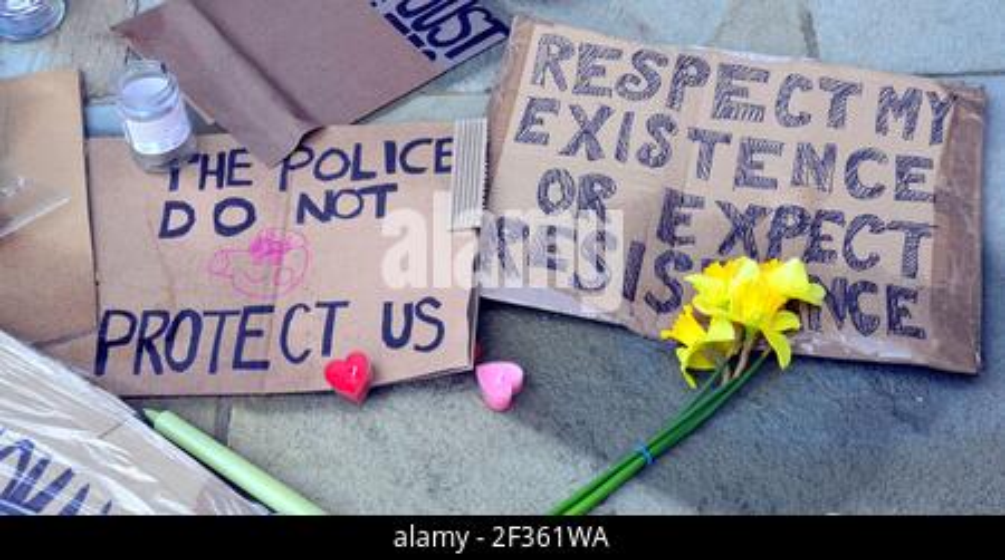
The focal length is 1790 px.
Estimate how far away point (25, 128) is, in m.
1.75
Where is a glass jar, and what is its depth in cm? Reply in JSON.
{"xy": [155, 117], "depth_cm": 166.0}
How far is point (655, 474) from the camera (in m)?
1.55
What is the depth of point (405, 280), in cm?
163.6
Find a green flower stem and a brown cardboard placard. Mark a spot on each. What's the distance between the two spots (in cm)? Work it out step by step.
Green flower stem: at (657, 445), depth: about 154.7 cm
Brown cardboard placard: at (738, 190), depth: about 169.2 cm
Offset in the image plane: about 24.3 cm
Depth offset = 169.2 - 154.7 = 14.5 cm
Distance = sqrt(offset in the image plane^2 + depth offset^2) = sqrt(24.3^2 + 14.5^2) = 28.3 cm
